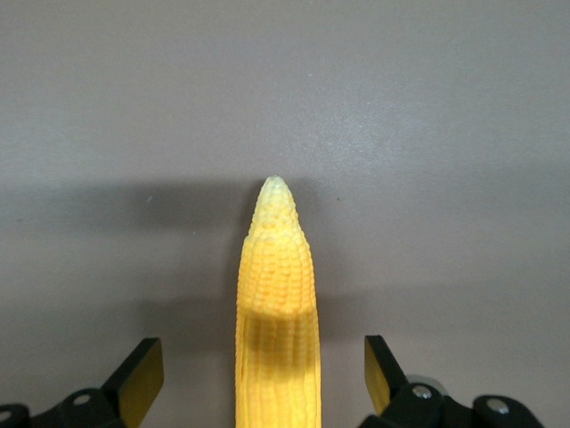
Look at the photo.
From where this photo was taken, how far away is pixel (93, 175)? 20.1 centimetres
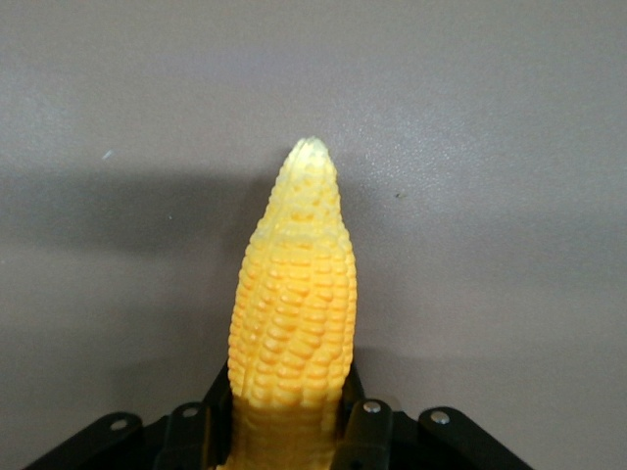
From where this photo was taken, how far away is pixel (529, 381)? 16.0 centimetres
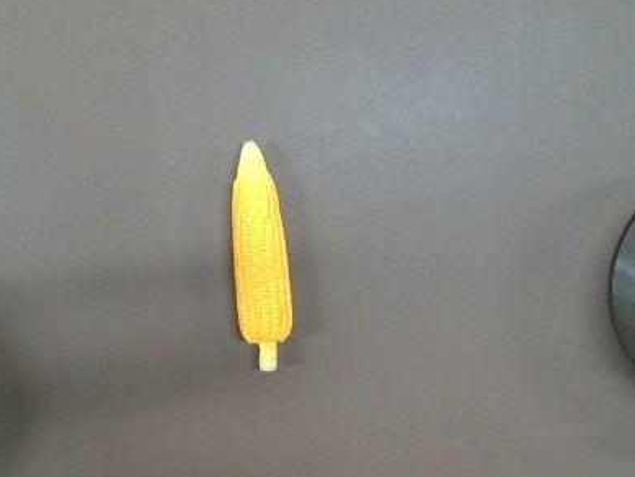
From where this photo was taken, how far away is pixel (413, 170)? 58.8 centimetres
